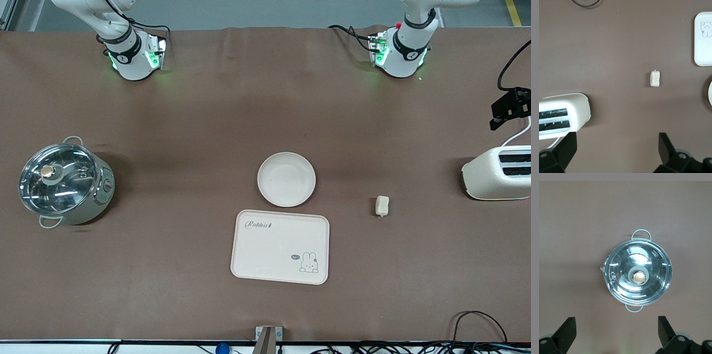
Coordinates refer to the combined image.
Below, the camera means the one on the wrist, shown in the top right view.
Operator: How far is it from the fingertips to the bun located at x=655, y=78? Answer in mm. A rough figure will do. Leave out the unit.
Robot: 437
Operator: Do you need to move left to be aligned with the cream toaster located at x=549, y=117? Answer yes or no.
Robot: yes
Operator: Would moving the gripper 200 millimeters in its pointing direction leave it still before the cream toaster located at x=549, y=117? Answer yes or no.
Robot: yes
